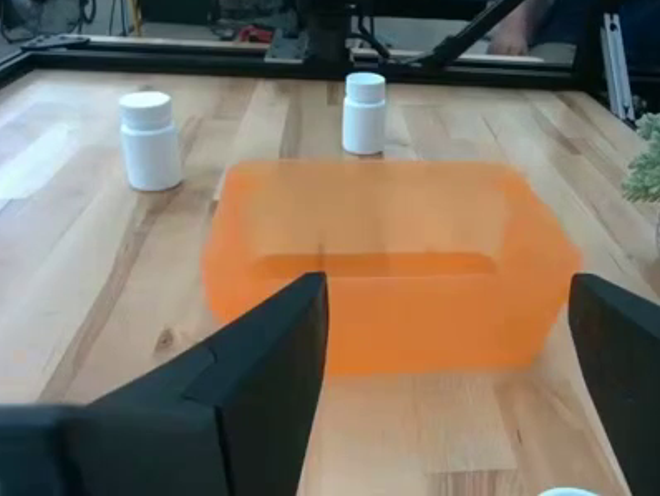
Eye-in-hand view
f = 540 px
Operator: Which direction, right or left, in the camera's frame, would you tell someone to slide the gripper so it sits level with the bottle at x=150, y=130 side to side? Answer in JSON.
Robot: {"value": "left"}
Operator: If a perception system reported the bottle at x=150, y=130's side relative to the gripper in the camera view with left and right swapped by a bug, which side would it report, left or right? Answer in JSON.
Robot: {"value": "right"}
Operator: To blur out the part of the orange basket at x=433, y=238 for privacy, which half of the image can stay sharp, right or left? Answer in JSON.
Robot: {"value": "left"}
